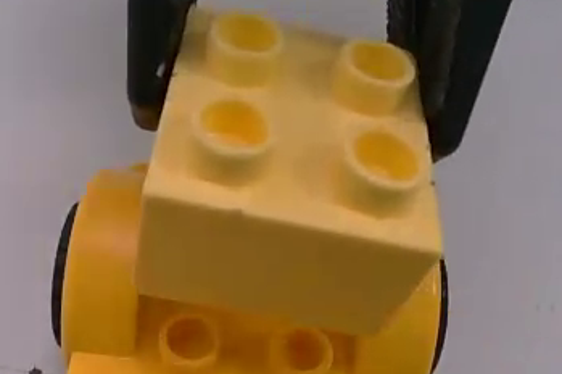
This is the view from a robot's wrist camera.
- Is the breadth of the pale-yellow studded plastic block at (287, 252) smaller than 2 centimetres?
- No.
